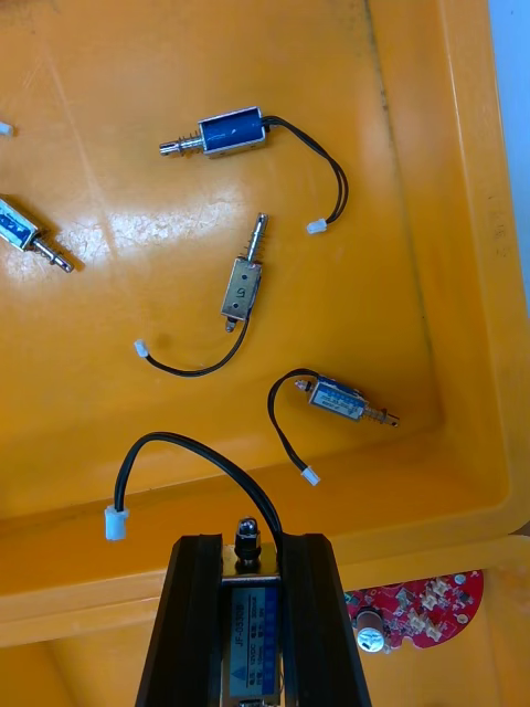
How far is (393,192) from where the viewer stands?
0.217 metres

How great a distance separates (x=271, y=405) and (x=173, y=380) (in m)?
0.058

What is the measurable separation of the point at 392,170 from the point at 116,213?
14.3 centimetres

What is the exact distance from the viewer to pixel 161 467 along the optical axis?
0.866 feet

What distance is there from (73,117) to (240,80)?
3.41 inches

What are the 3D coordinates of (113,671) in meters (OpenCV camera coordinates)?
(-0.101, 0.236, 0.308)

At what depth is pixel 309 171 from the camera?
0.712ft

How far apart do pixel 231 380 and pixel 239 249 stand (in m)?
0.073

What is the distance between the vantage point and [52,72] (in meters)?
0.214

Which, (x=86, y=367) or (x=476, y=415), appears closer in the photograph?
(x=476, y=415)

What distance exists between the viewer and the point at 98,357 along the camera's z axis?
25.0cm

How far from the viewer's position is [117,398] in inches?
10.05

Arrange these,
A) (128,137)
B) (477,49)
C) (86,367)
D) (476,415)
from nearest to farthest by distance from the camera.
1. (477,49)
2. (476,415)
3. (128,137)
4. (86,367)

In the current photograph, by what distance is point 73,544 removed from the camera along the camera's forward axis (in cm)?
24.2

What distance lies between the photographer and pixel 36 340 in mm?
250

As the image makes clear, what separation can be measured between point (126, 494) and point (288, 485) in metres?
0.105

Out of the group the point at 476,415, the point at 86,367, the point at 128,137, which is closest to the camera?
the point at 476,415

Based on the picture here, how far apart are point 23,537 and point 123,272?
174 mm

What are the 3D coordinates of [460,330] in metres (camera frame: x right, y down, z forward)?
(0.092, -0.005, 0.193)

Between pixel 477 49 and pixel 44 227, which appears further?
pixel 44 227

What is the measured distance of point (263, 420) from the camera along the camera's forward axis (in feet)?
0.828

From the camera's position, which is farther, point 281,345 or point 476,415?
point 281,345

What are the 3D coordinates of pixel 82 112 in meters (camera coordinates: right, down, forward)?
(-0.087, -0.117, 0.217)
